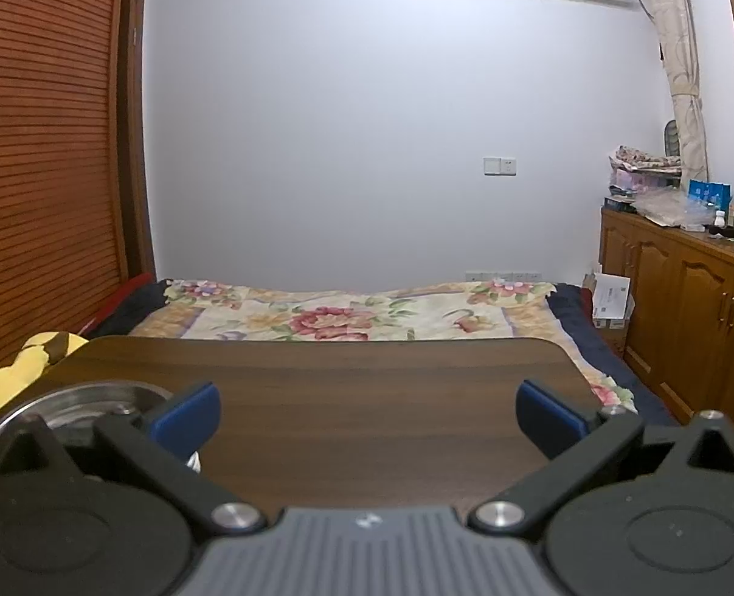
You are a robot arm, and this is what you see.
the spot at (706, 389) to the steel bowls at (83, 402) straight line	1.64 m
real distance the spot at (418, 474) to the spot at (631, 239)	1.90 m
nearest pick (the spot at (370, 280), the steel bowls at (83, 402))	the steel bowls at (83, 402)
